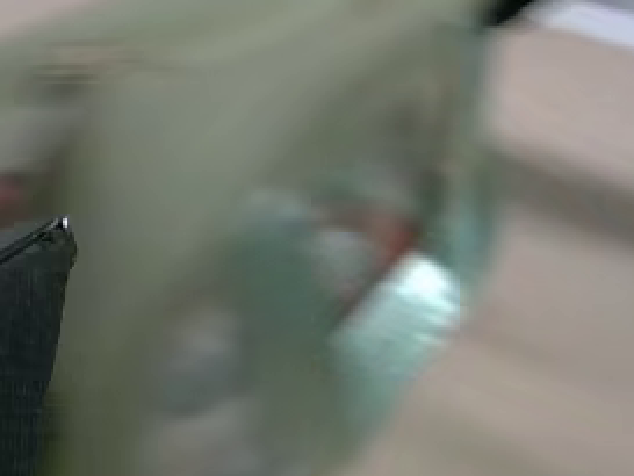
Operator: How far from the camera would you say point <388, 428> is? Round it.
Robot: 32 centimetres
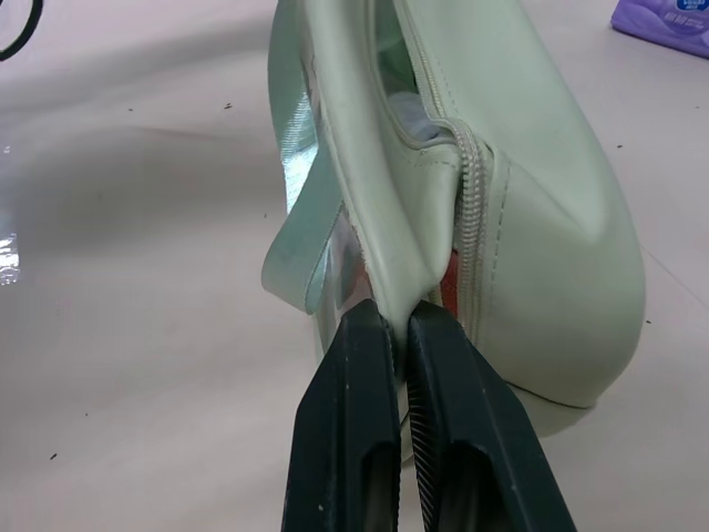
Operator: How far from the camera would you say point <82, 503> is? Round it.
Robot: 19 centimetres
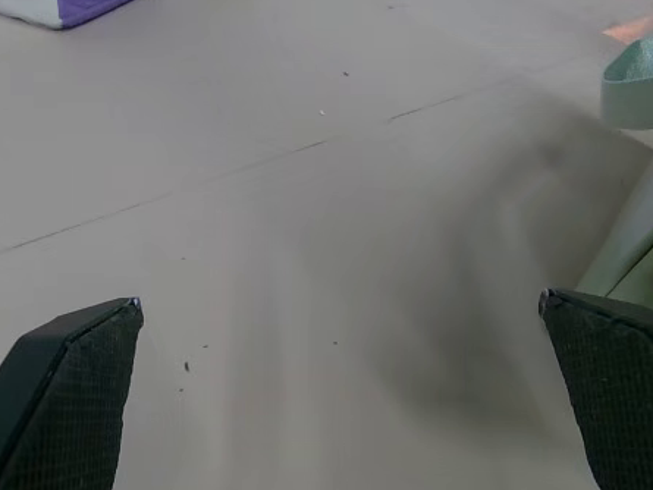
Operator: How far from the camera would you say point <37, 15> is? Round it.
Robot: 37 centimetres
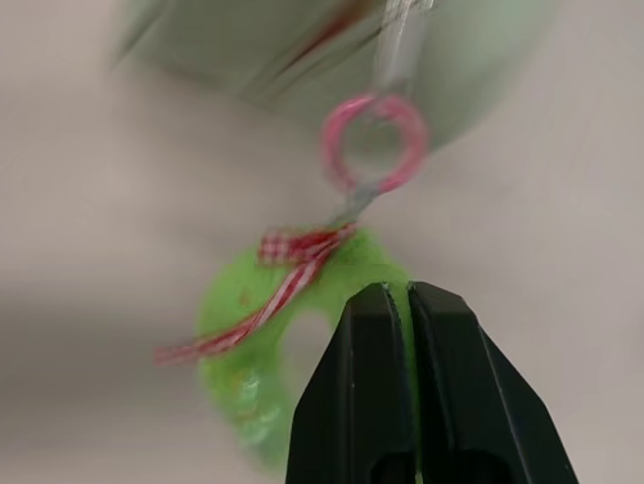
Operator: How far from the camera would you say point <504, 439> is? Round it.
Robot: 6 centimetres
